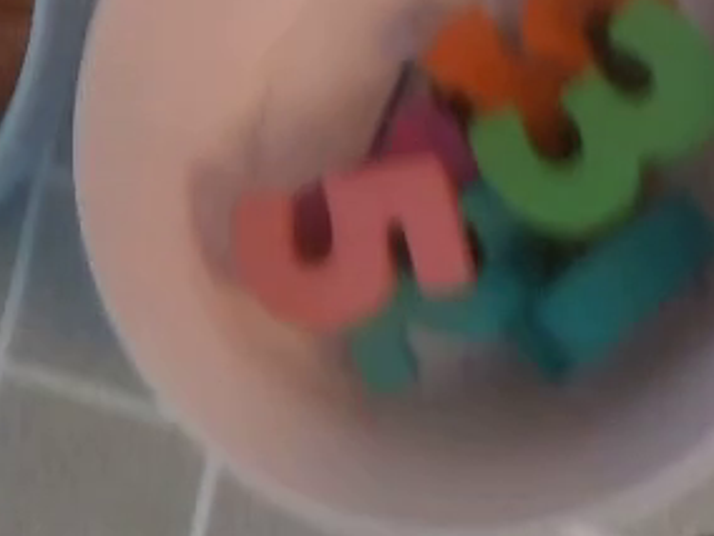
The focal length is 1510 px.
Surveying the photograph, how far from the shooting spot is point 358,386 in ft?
0.905

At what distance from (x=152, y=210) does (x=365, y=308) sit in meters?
0.041

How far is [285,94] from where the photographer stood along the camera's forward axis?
28.2 cm

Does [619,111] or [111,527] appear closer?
[619,111]

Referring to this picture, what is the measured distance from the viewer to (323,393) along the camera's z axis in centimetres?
27.4

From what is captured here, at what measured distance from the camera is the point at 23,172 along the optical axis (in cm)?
28.5

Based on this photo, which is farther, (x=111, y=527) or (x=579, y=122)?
(x=111, y=527)

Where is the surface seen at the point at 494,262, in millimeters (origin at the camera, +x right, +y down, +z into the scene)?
(23, -1, 262)

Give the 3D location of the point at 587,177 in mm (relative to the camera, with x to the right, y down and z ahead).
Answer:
(37, -14, 252)

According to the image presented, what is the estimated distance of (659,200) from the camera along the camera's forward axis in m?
0.266

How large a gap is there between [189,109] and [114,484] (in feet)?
0.255

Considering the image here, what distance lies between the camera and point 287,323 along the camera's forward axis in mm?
279

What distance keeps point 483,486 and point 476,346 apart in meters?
0.032

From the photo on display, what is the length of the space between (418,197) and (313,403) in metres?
0.041

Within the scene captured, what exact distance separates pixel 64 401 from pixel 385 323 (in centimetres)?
7.1

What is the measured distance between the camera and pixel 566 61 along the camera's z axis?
261 mm

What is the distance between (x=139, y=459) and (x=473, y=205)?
3.35 inches

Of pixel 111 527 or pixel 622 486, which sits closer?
pixel 622 486

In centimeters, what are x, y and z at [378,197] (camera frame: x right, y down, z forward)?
(0.4, -1.2, 26.1)

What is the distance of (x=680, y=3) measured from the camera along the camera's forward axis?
26.1cm

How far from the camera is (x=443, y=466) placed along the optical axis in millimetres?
259
